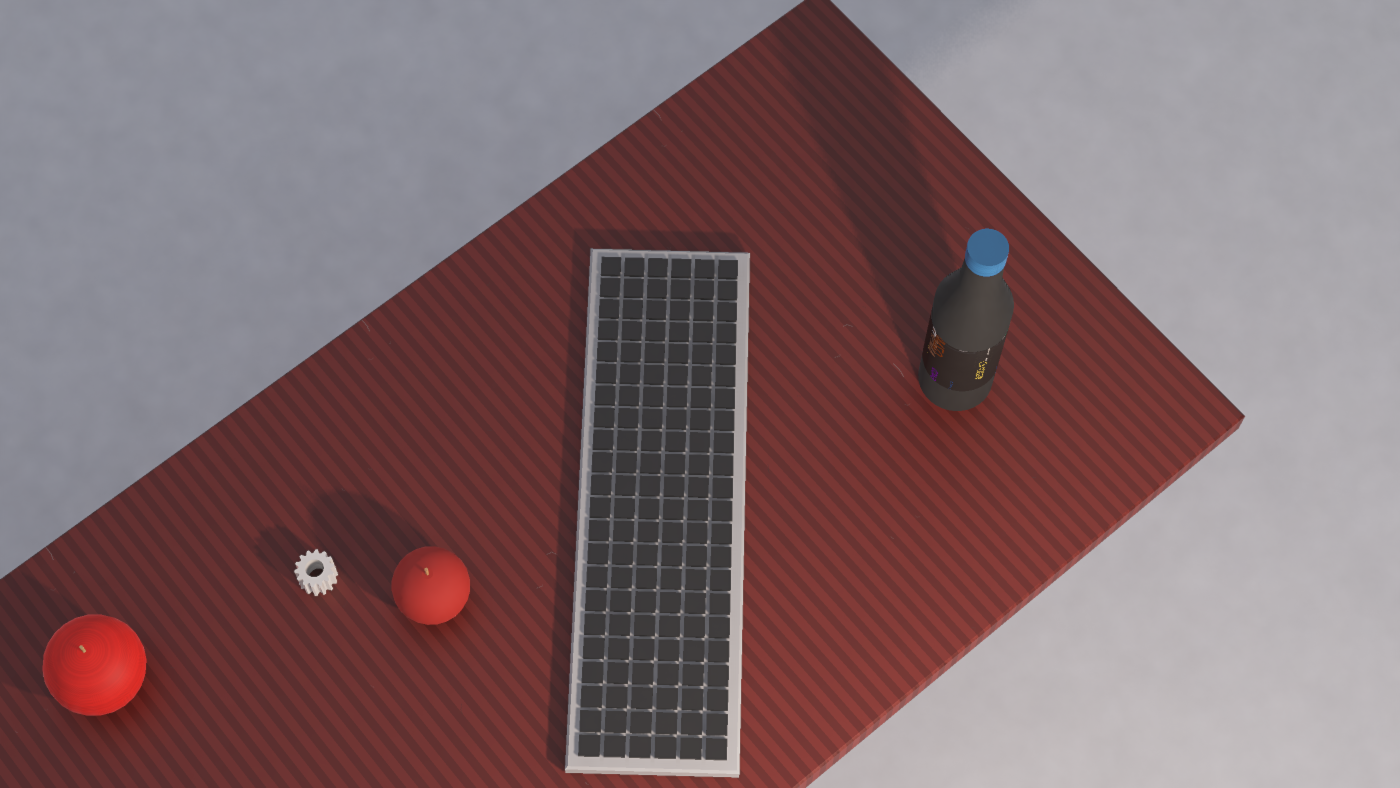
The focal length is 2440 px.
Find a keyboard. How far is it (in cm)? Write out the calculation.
Location: (661, 516)
Edge pixels: (652, 774), (665, 251)
Size in pixels = √((665 − 652)² + (774 − 251)²) = 523 px
True size ≈ 43.1 cm
Depth = focal length × true size / size in pixels = 2440 × 43.1 / 523 = 201.1 cm
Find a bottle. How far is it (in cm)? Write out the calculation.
Location: (968, 326)
Edge pixels: (932, 308), (1007, 330)
Size in pixels = √((1007 − 932)² + (330 − 308)²) = 78 px
True size ≈ 5.8 cm
Depth = focal length × true size / size in pixels = 2440 × 5.8 / 78 = 181.4 cm
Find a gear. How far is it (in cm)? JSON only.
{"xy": [313, 564], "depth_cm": 188.1}
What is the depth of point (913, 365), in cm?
196.1
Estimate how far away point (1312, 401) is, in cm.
260.6
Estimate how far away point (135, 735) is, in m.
1.837
